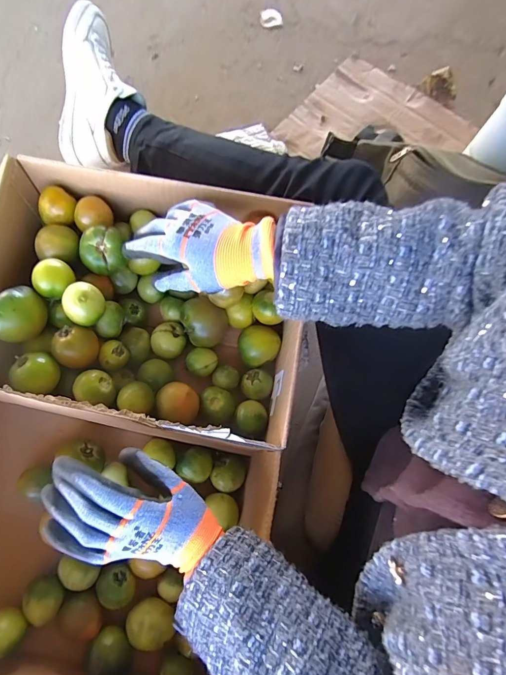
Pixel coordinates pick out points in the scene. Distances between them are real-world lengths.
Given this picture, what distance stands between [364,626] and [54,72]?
1.036 meters

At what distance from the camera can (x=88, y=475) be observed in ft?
0.860

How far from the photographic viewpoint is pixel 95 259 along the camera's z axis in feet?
1.361

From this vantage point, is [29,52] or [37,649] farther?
[29,52]

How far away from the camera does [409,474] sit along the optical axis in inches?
11.14

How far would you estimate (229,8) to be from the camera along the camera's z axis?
86.8 cm

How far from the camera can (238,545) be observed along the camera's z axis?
296mm

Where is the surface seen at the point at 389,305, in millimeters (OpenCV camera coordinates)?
(117, -21, 359)

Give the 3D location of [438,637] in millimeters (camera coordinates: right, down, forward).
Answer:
(98, 165, 187)

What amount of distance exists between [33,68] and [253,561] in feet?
3.242

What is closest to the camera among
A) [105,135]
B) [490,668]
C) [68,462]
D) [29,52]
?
[490,668]

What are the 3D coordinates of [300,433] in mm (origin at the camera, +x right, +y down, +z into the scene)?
(63, 154, 540)

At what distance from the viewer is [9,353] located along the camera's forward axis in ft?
1.233

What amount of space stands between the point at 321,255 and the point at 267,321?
0.130m

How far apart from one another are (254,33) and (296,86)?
6.36 inches

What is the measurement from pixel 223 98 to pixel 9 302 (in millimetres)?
627

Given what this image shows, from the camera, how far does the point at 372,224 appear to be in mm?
347

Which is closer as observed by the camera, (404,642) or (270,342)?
(404,642)

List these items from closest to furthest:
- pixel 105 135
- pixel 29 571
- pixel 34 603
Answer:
pixel 34 603 < pixel 29 571 < pixel 105 135

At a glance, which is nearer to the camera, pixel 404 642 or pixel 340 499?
pixel 404 642

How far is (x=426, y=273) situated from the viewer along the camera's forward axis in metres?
0.345

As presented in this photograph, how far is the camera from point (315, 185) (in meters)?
0.466

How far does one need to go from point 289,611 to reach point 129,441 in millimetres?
250
